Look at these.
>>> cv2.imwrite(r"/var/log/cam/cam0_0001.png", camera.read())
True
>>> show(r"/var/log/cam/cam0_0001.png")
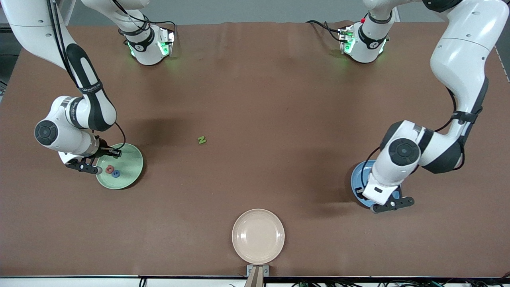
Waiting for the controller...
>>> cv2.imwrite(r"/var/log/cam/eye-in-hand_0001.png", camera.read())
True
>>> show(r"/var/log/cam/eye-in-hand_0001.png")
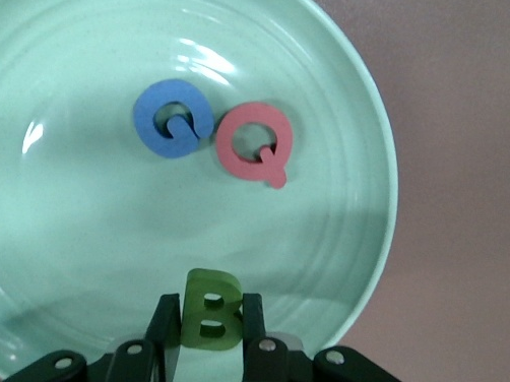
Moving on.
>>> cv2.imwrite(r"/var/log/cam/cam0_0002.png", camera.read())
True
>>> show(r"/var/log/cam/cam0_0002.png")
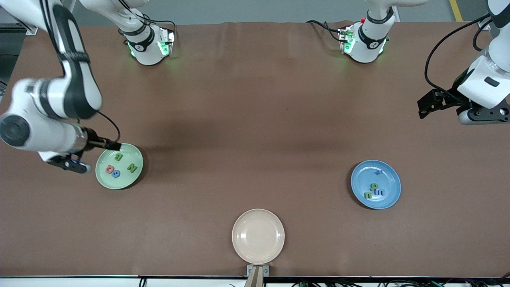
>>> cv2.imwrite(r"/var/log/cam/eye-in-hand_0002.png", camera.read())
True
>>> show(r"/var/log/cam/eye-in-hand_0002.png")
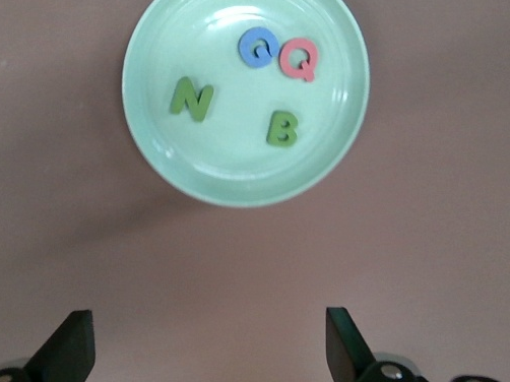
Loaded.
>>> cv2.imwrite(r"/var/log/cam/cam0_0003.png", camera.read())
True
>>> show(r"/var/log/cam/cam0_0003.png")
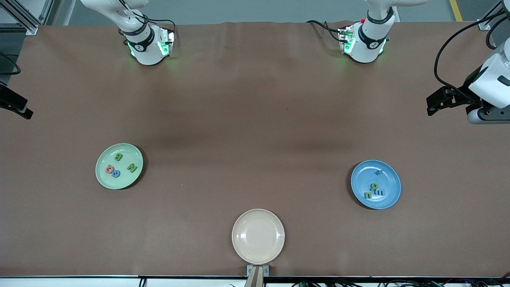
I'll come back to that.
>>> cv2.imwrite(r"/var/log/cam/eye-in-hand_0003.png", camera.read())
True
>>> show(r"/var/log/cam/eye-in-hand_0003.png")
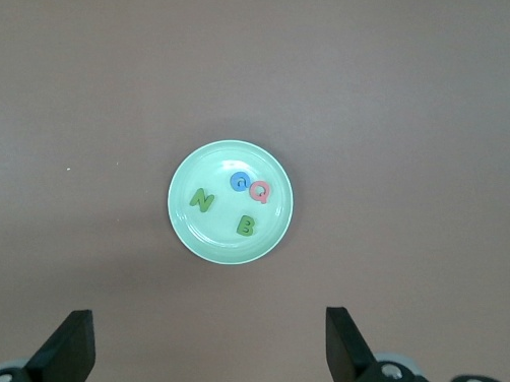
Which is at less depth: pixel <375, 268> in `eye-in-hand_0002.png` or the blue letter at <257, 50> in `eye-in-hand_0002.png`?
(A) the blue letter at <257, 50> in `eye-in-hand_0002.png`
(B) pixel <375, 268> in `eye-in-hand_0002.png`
(A)
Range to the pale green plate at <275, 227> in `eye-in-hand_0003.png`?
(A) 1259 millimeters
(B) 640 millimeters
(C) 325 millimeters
(B)
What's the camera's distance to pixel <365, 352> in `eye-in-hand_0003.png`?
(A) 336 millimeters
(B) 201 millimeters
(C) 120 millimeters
(C)
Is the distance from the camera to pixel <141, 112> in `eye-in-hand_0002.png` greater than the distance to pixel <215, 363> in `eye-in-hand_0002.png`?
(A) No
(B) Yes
(A)
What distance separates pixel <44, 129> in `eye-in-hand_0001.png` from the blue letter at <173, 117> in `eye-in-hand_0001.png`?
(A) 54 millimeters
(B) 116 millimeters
(A)
